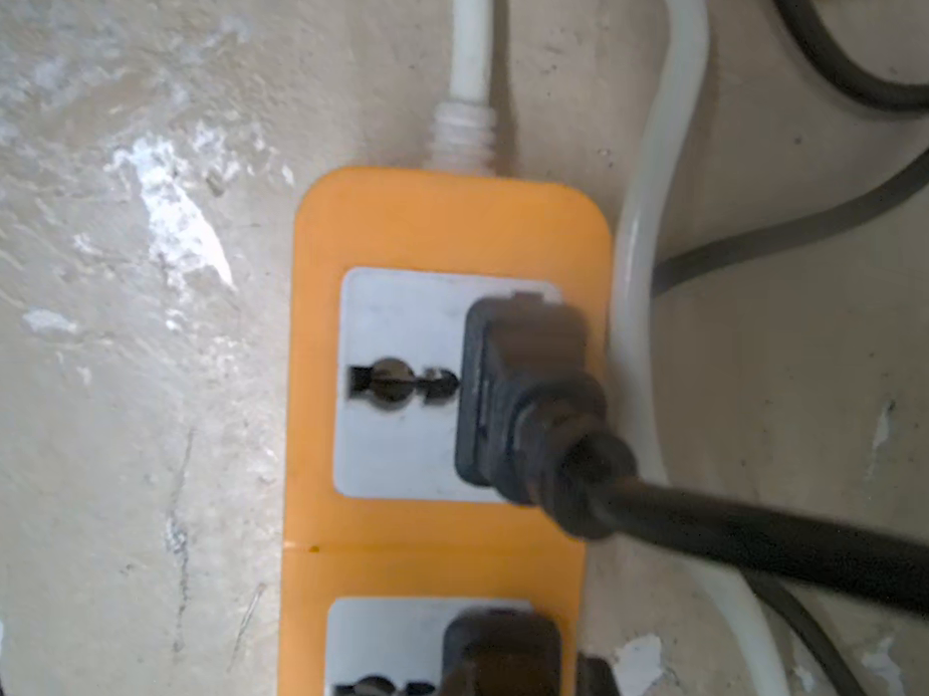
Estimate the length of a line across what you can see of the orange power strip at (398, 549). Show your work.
Real size ~ 4.7 cm
Opposite edges: (284, 545), (582, 556)
Size in the image = sqrt((582 - 284)**2 + (556 - 545)**2) = 298 px
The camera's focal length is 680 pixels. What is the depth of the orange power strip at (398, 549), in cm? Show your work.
Depth = focal length * real size / size in the image = 680 * 4.7 / 298 = 10.7 cm
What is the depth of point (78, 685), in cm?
13.6
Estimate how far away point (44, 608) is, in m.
0.134
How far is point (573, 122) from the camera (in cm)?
13.1
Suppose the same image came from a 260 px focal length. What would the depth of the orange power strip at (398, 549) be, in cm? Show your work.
Depth = focal length * real size / size in the image = 260 * 4.7 / 298 = 4.1 cm
